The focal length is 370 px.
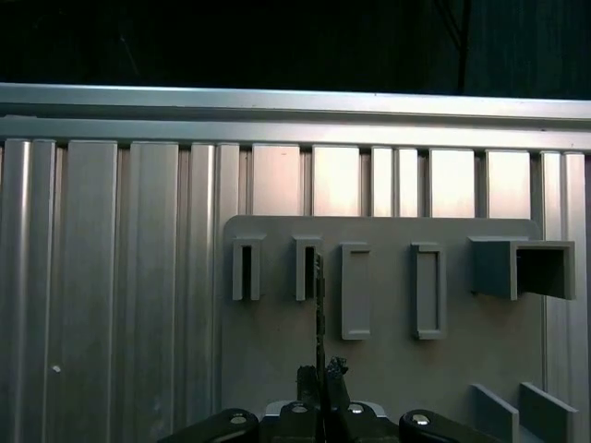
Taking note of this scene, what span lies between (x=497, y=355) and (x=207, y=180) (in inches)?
8.70

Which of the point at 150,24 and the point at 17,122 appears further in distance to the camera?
the point at 150,24

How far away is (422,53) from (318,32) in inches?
12.37

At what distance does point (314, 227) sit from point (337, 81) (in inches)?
36.54

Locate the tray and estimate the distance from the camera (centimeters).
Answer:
(388,359), 23.2 centimeters

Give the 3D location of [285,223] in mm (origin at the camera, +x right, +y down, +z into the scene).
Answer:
(-5, -2, 233)

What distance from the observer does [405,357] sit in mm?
233

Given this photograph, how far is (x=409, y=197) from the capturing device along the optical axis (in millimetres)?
244

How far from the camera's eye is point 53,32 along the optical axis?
3.334ft

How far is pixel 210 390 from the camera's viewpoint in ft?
0.76

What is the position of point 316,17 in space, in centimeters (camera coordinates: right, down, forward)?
(6.5, -61.3, 106.2)

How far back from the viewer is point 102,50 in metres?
1.02

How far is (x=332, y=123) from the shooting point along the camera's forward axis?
24.4 cm

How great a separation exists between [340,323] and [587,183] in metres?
0.20

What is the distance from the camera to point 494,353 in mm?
237

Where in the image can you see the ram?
(320, 305)

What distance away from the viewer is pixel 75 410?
0.23 metres

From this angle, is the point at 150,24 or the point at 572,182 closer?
the point at 572,182
